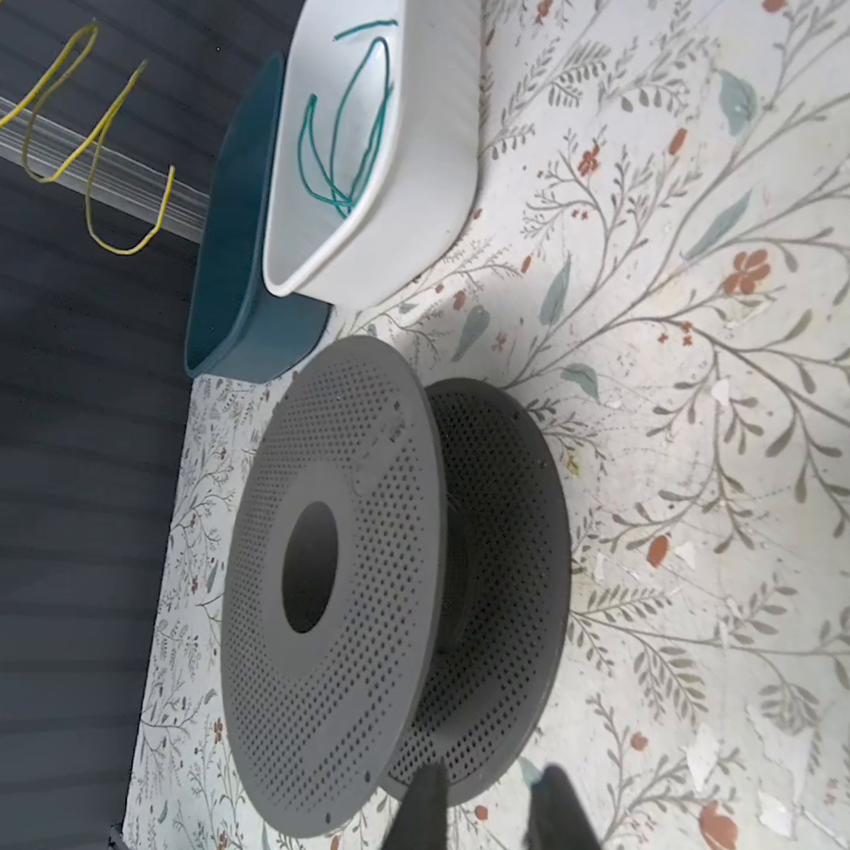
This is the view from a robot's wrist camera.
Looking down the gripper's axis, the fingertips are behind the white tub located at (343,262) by 282 mm.
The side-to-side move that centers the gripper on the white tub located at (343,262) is 79 mm left.
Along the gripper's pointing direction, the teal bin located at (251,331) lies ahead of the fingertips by 360 mm.
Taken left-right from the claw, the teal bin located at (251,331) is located 169 mm left.
